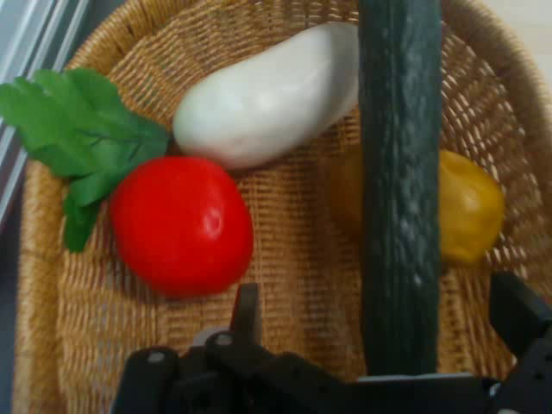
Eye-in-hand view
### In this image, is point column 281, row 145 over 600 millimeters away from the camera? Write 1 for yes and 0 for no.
0

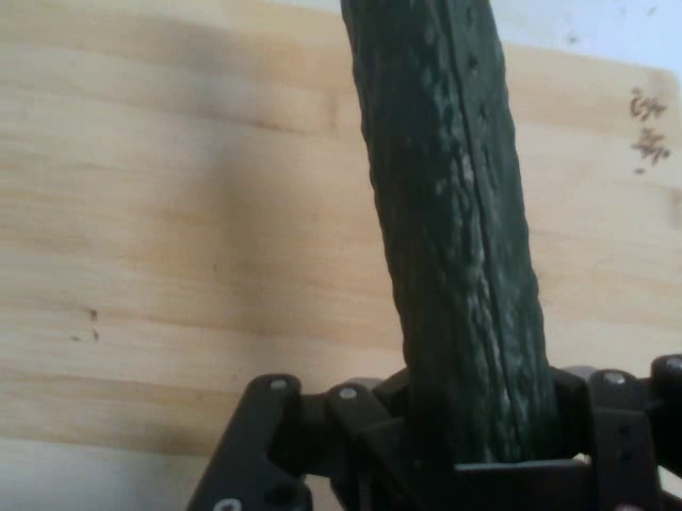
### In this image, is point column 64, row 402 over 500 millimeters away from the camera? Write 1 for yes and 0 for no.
0

